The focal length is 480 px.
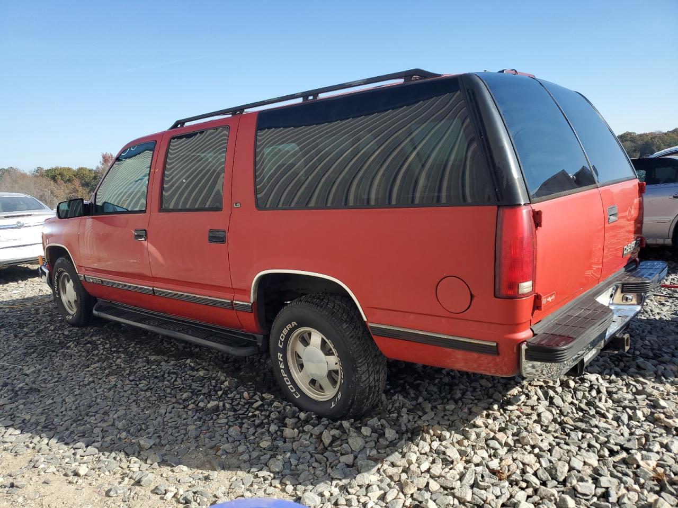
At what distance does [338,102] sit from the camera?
297cm

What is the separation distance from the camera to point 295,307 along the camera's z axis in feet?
10.3

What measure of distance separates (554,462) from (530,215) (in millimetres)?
1313

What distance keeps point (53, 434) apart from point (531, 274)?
318 cm

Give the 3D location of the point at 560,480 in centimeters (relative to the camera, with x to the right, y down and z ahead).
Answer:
(110, 112, 239)

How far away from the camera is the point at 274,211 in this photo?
317 centimetres

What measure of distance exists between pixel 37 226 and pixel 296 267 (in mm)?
7796

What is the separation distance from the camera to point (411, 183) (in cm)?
256

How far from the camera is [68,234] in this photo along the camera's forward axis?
5250 mm

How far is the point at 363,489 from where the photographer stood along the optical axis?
246cm

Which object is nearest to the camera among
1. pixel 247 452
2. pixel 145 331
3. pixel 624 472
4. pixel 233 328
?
pixel 624 472

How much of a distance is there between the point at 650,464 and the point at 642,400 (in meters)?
0.71

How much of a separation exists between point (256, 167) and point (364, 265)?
116 cm

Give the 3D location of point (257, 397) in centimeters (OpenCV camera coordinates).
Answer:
(-60, 106, 355)

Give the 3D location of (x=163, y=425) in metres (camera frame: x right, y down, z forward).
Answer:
(-1.18, 1.16, 3.24)

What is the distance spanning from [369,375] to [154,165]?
265cm

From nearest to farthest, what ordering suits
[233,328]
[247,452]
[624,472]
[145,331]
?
[624,472] < [247,452] < [233,328] < [145,331]

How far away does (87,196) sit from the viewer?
30.5 metres

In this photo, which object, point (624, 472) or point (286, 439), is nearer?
point (624, 472)

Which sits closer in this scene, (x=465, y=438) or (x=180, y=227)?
(x=465, y=438)

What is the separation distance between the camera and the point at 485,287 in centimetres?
231

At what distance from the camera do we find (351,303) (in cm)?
303

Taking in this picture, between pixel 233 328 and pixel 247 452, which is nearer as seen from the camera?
pixel 247 452
